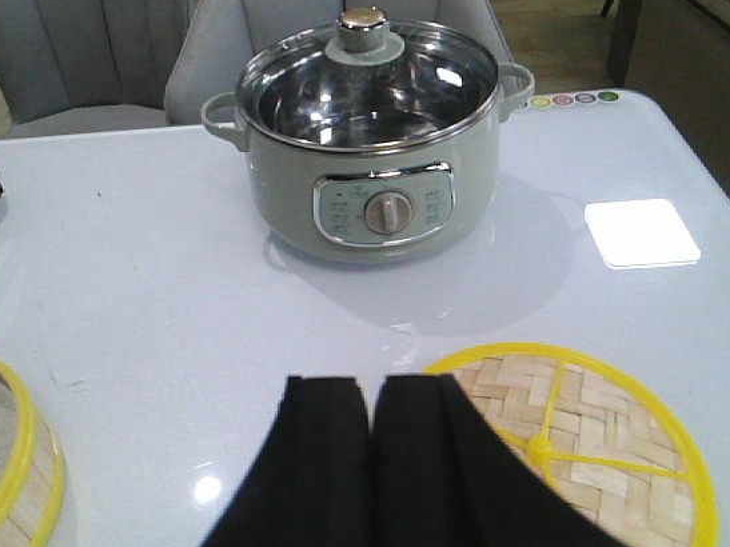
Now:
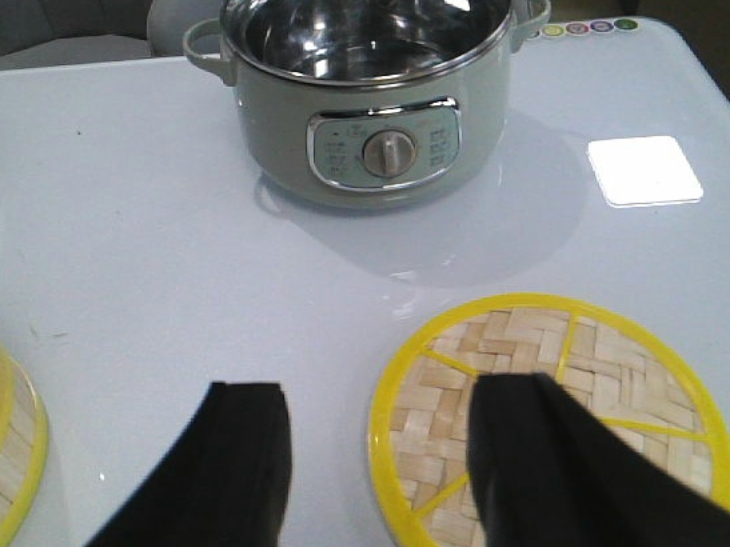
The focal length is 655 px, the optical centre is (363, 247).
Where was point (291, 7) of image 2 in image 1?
[299, 82]
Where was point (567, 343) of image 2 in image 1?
[556, 388]
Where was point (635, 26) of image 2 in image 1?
[617, 97]
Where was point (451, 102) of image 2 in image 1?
[445, 166]
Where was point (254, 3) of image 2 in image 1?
[266, 79]
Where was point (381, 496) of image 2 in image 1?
hidden
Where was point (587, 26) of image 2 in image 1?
[572, 97]
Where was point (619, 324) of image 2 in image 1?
[605, 371]
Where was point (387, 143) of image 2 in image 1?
[387, 203]
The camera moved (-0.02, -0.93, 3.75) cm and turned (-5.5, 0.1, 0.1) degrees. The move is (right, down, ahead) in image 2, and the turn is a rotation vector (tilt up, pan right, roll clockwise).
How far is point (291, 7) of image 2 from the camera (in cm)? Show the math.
In image 1: (299, 82)
Lens distortion: small
Without the rotation = (299, 82) rotated by (5.5, -0.1, -0.1) degrees = (296, 13)
Shift in y = 13 - 7 = 6 px, too small to triangulate
Estimated depth ≈ 57.5 cm
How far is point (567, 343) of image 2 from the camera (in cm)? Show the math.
In image 1: (556, 388)
Lens distortion: small
Without the rotation = (556, 388) rotated by (5.5, -0.1, -0.1) degrees = (552, 323)
Shift in y = 323 - 343 = -20 px
Pixels from centre = 323 - 247 = 76 px
Depth = (focal length * move down - pixels from centre * move ahead) / shift = (655 * (-0.93) - 76 * 3.75) / (-20) = (-609.15 - 285) / (-20) = -894.15 / (-20) = 44.7 cm
